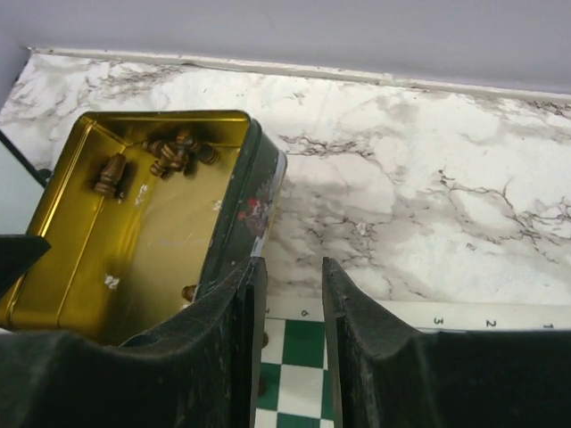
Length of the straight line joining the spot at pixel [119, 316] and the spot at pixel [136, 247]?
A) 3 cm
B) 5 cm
B)
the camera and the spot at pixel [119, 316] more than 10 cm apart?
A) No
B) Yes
B)
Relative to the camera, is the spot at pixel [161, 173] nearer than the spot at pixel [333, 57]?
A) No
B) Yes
B)
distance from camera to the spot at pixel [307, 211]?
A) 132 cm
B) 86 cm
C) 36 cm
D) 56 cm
C)
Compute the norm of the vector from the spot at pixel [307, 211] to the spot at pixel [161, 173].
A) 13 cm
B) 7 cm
A)
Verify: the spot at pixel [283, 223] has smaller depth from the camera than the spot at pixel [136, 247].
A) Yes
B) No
B)
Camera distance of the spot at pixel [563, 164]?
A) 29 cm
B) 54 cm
A)
